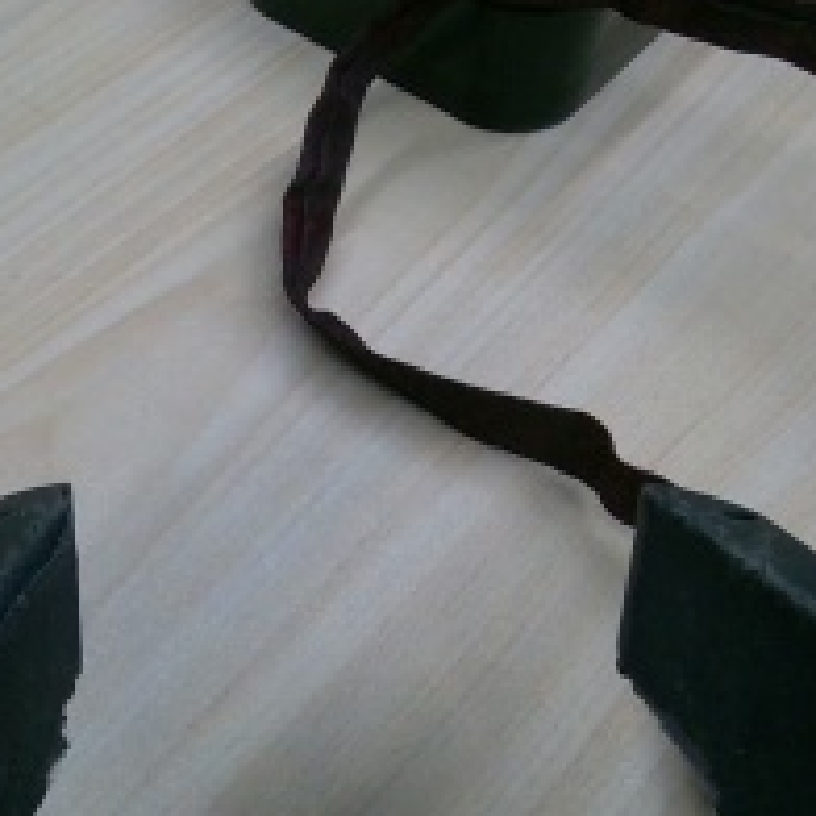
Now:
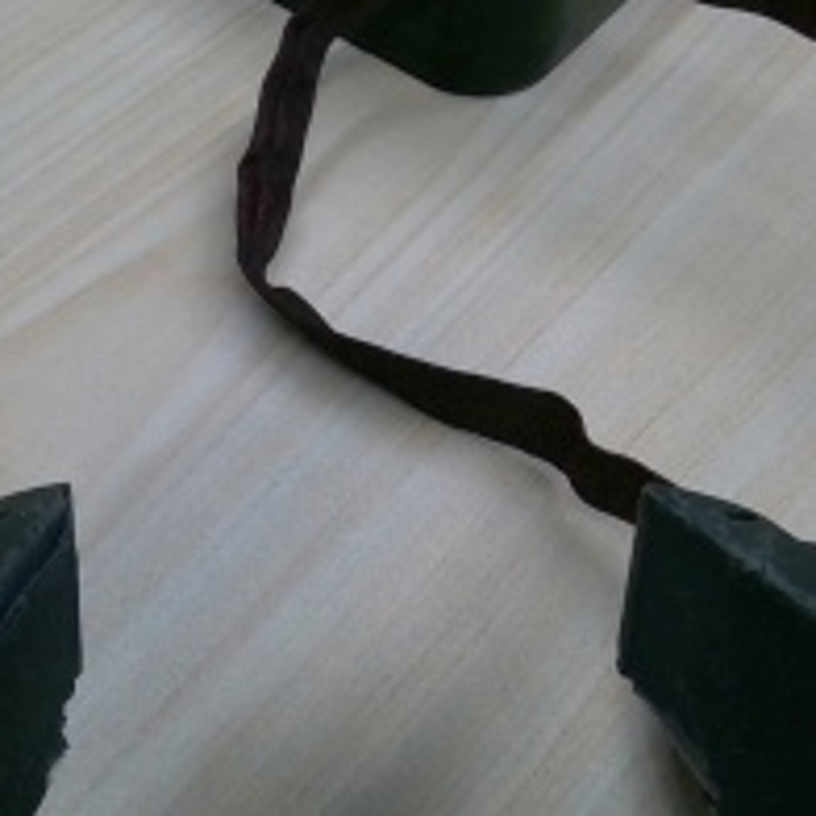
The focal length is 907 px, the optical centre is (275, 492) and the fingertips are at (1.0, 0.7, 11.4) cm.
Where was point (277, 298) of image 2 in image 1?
[320, 321]
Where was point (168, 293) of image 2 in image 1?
[215, 315]
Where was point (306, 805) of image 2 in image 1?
[346, 801]
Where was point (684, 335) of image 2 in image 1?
[708, 359]
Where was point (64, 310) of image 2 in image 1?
[117, 330]
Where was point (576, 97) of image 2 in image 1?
[603, 134]
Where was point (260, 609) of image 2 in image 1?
[304, 615]
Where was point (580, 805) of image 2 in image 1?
[610, 804]
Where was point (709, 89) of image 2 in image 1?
[730, 128]
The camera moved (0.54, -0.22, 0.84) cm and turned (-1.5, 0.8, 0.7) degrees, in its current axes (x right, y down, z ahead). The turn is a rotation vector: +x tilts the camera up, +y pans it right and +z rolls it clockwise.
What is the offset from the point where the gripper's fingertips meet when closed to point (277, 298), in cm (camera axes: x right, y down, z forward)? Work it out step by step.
In image 1: (320, 321)
Lens distortion: small
With the camera's turn undone = (320, 321) rotated by (1.5, -0.8, -0.7) degrees = (305, 296)
Shift in x = 305 - 277 = 28 px
Pixels from centre = 305 - 275 = 30 px
Depth = (focal length * move right - pixels from centre * move ahead) / shift = (907 * 0.54 - 30 * 0.84) / 28 = (489.78 - 25.2) / 28 = 464.58 / 28 = 16.6 cm
Right of the camera = (x - centre x) * depth / focal length = (277 - 275) * 16.6 / 907 = 0.0 cm
Down from the camera = (y - centre y) * depth / focal length = (298 - 492) * 16.6 / 907 = -3.6 cm
From the fingertips = (right, down, depth) - fingertips = (0.0, -3.6, 16.6) - (1.0, 0.7, 11.4) = (-1.0, -4.3, 5.2) cm
Would closing now pinch that exact spot? no
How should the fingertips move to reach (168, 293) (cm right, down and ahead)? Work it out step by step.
In image 1: (215, 315)
Lens distortion: small
With the camera's turn undone = (215, 315) rotated by (1.5, -0.8, -0.7) degrees = (200, 291)
Shift in x = 200 - 168 = 32 px
Pixels from centre = 200 - 275 = -75 px
Depth = (focal length * move right - pixels from centre * move ahead) / shift = (907 * 0.54 - (-75) * 0.84) / 32 = (489.78 - (-63)) / 32 = 552.78 / 32 = 17.3 cm
Right of the camera = (x - centre x) * depth / focal length = (168 - 275) * 17.3 / 907 = -2.0 cm
Down from the camera = (y - centre y) * depth / focal length = (293 - 492) * 17.3 / 907 = -3.8 cm
From the fingertips = (right, down, depth) - fingertips = (-2.0, -3.8, 17.3) - (1.0, 0.7, 11.4) = (-3.0, -4.5, 5.9) cm
Would closing now pinch that exact spot? no
